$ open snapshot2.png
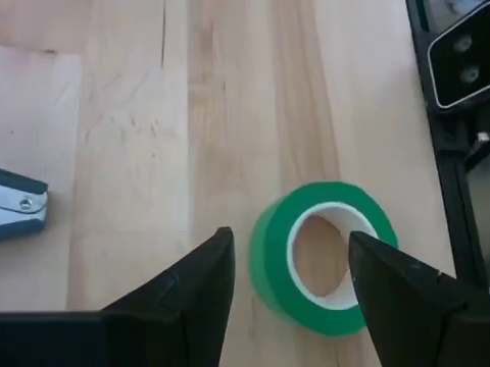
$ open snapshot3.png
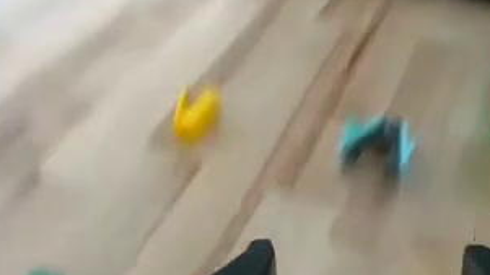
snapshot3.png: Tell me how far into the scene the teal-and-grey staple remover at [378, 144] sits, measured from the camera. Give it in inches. 12.9 in
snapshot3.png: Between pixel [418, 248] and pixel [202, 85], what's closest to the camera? pixel [418, 248]
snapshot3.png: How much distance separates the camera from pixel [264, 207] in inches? 12.0 in
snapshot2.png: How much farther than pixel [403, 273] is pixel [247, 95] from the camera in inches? 5.5 in
